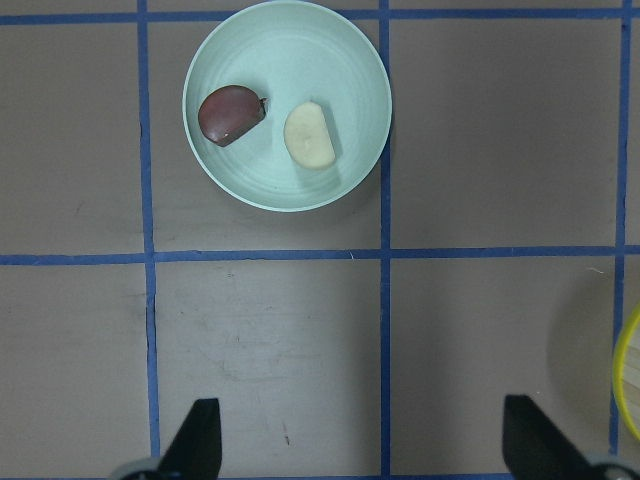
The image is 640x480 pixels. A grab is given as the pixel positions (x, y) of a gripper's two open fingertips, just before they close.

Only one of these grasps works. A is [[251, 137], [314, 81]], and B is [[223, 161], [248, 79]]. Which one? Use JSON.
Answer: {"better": "B", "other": "finger_hits_object"}

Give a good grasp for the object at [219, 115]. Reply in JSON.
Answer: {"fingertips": [[203, 144], [265, 88]]}

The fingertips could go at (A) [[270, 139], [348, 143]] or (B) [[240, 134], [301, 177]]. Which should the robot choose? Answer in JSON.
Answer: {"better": "A", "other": "slips"}

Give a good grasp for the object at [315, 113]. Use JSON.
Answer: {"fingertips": [[276, 151], [338, 133]]}

